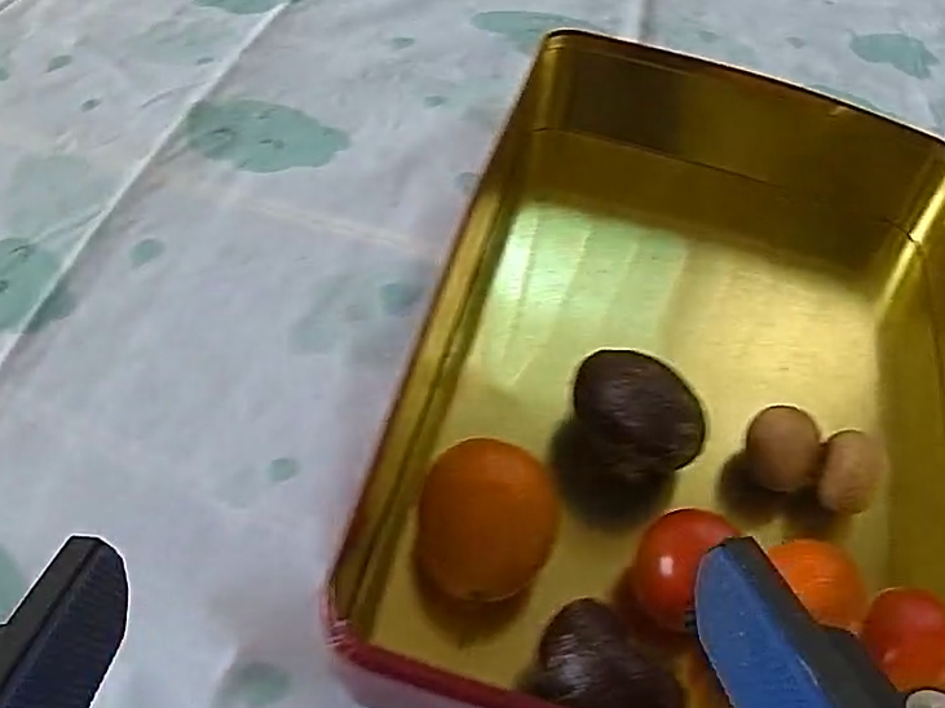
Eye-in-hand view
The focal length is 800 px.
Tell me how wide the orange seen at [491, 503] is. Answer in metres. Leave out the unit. 0.034
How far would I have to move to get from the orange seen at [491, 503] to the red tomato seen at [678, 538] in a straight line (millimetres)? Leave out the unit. 47
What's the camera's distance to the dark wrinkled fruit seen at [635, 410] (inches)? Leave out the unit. 7.8
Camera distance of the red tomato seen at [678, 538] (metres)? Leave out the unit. 0.181
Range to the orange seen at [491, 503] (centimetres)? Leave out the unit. 18.1
